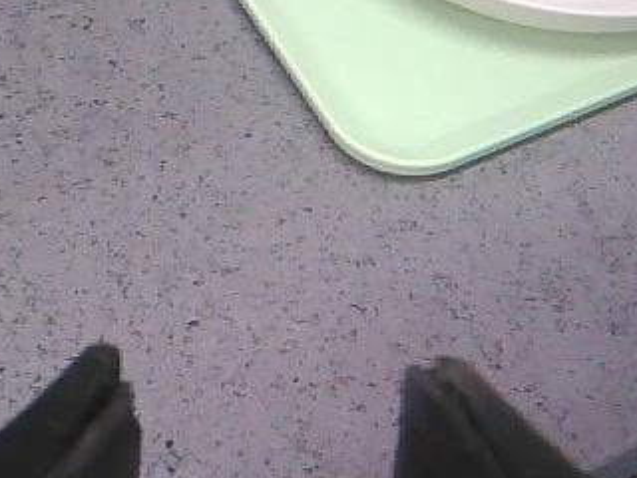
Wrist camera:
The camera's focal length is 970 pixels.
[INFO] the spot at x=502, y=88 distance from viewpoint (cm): 39
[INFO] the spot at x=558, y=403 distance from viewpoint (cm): 32
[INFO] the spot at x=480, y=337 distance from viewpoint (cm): 33
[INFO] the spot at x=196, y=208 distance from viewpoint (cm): 35
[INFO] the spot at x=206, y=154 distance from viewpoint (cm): 36
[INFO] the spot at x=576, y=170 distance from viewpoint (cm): 37
